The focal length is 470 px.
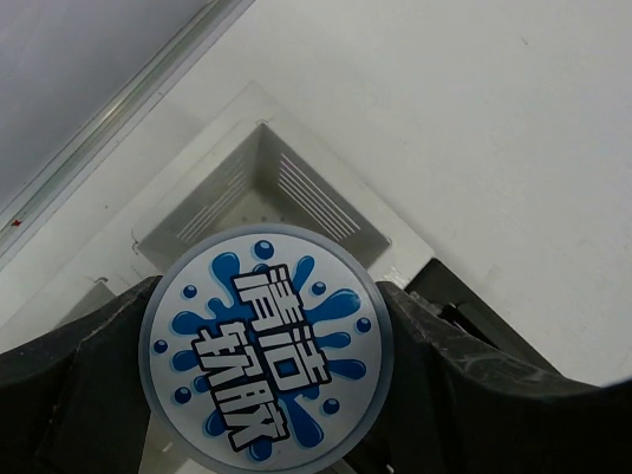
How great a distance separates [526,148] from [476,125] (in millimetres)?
40

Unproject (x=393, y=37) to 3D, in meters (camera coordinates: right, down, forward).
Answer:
(0.057, -0.147, 0.346)

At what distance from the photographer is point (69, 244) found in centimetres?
30.6

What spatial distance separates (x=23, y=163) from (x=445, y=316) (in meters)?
0.308

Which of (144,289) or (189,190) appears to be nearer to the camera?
(144,289)

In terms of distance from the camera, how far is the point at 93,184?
310 millimetres

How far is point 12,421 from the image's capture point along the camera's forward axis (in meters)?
0.045

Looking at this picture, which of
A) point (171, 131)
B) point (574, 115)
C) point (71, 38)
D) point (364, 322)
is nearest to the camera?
point (364, 322)

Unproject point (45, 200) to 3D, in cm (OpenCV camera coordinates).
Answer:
(-20.9, -2.8, 34.5)

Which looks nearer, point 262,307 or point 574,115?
point 262,307

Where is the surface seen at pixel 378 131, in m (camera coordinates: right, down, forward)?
(0.044, -0.075, 0.336)

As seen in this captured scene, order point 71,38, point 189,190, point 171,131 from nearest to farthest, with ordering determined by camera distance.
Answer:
point 189,190 < point 71,38 < point 171,131

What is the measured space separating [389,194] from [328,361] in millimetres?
229

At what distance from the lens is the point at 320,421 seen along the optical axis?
11.3cm

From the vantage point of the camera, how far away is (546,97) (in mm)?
351

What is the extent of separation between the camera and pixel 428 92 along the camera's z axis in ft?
1.125

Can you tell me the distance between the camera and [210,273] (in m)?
0.117

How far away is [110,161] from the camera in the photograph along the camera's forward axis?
0.313 meters

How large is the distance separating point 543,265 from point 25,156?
37.8 centimetres

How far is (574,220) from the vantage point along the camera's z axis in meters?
0.342

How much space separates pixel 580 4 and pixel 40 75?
38.9 cm

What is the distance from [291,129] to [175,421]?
0.431 ft

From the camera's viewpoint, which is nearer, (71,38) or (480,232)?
(71,38)
